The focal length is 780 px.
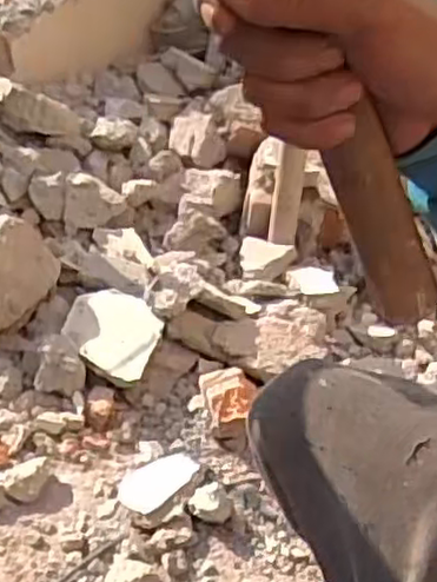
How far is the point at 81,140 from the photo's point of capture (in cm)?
132.9

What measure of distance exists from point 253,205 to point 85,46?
53.7 centimetres

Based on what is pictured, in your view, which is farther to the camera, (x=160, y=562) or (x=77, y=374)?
(x=77, y=374)

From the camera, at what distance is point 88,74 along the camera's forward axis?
58.24 inches

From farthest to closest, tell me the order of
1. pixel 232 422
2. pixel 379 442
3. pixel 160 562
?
pixel 232 422 > pixel 160 562 > pixel 379 442

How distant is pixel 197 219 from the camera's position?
1.254 m

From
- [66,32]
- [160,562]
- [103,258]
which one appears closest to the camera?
[160,562]

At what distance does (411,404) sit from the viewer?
1.927 ft

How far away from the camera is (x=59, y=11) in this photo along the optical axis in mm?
1437

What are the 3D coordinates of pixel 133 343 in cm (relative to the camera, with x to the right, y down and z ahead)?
(-11.5, 7.2, 106.9)

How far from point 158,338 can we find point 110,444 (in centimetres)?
16.1

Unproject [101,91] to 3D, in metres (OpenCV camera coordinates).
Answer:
(-0.214, -0.367, 1.470)

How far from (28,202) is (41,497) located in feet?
1.635

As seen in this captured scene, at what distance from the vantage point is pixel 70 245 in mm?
1198

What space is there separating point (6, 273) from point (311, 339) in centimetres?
43.3

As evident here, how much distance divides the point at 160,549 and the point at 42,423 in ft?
0.786

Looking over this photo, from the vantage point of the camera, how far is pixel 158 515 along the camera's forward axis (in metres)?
0.896

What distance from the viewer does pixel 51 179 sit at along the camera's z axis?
1.256 meters

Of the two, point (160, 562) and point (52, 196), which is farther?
point (52, 196)

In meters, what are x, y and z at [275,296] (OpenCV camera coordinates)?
(0.087, 0.009, 1.184)

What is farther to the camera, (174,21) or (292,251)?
(174,21)

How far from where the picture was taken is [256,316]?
1148 millimetres

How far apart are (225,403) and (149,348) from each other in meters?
0.140
